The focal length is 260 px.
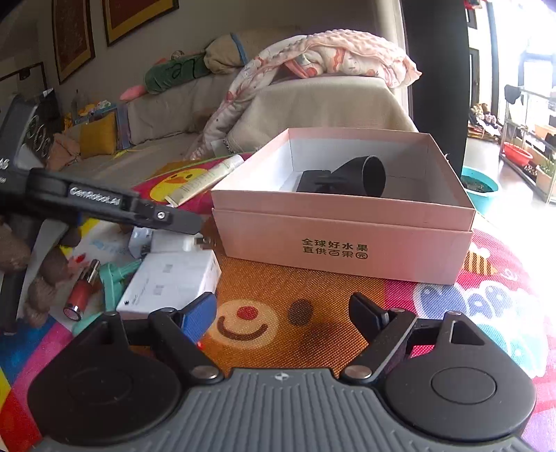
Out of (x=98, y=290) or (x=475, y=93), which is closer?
(x=98, y=290)

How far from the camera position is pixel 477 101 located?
7.611 feet

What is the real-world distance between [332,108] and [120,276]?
1.331 ft

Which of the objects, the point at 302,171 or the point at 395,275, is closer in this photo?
the point at 395,275

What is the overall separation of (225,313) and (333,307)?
78mm

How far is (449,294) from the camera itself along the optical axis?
0.533 feet

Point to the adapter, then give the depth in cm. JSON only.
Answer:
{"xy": [173, 241], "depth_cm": 20.4}

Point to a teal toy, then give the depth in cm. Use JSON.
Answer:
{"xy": [115, 278], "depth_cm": 19.3}

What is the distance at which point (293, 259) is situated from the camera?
0.205 m

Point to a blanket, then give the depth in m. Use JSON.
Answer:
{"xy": [330, 56], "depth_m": 0.396}

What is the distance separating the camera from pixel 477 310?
0.473 ft

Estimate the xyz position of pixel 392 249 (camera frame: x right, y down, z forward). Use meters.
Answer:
(0.077, 0.011, 0.169)

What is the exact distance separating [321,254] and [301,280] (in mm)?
27

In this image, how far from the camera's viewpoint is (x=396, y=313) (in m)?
0.093

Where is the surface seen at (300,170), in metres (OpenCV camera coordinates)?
(0.027, -0.092, 0.365)

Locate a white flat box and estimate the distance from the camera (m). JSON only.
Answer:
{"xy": [170, 283], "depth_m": 0.154}

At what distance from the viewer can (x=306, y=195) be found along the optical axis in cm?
17.0

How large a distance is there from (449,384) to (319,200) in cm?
13.8

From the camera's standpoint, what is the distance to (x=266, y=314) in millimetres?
177

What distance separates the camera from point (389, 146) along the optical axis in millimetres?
302

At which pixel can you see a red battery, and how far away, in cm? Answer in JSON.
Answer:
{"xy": [80, 296], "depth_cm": 17.4}

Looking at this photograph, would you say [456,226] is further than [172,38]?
No
